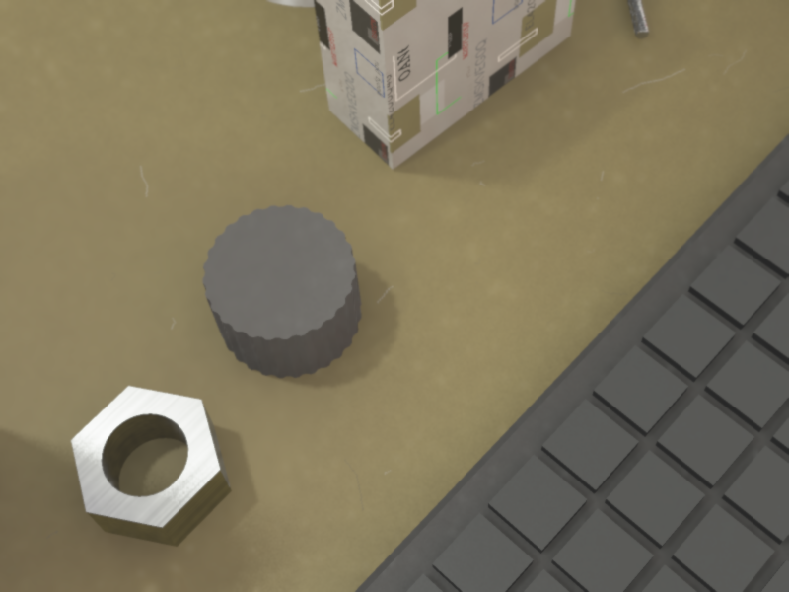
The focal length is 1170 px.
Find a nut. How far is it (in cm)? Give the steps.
Pixel: (136, 429)
Opposite edges: (94, 520), (207, 414)
Span in pixels = √((207 - 94)² + (520 - 414)²) = 155 px
True span ≈ 3.6 cm
Depth = focal length · true span / span in pixels = 1170 · 3.6 / 155 = 27.2 cm
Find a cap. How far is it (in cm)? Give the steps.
Pixel: (283, 290)
Opposite edges: (264, 209), (303, 374)
Span in pixels = √((303 - 264)² + (374 - 209)²) = 170 px
True span ≈ 4.3 cm
Depth = focal length · true span / span in pixels = 1170 · 4.3 / 170 = 29.6 cm
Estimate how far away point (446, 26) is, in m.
0.296
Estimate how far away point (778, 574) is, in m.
0.258
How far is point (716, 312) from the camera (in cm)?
29.1
